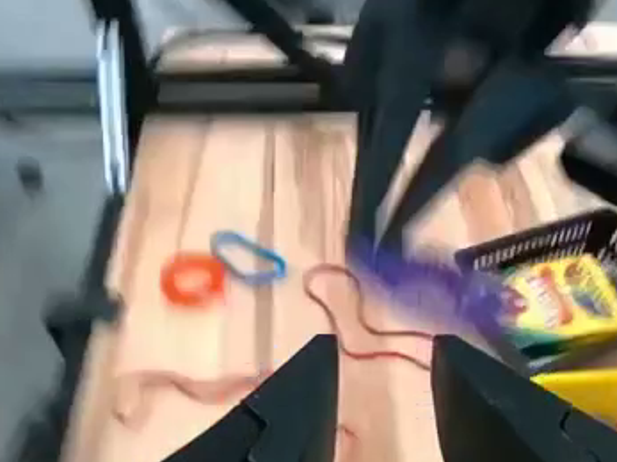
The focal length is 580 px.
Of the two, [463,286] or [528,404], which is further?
[463,286]

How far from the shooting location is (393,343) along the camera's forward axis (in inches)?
17.88

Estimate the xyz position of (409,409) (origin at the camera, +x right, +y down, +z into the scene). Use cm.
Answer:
(7.5, 13.2, 41.7)

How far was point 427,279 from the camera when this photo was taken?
0.169m

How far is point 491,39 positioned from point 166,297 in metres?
0.369

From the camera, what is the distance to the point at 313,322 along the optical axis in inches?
18.49

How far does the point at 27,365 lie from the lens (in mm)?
1369

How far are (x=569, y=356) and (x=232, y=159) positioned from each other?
37.3 centimetres

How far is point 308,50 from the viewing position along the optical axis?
0.604 m

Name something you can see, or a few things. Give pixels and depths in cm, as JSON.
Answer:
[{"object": "crayon box", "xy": [560, 302], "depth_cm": 43.2}]

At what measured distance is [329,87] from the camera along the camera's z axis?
25.07 inches

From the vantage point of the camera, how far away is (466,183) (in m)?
0.575

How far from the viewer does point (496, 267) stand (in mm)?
461

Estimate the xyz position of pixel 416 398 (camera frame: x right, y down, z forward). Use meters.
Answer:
(0.081, 0.125, 0.422)

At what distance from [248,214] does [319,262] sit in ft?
0.293

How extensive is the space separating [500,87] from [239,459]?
0.155 m

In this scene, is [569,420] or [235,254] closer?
[569,420]

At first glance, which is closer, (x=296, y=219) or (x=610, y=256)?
(x=610, y=256)
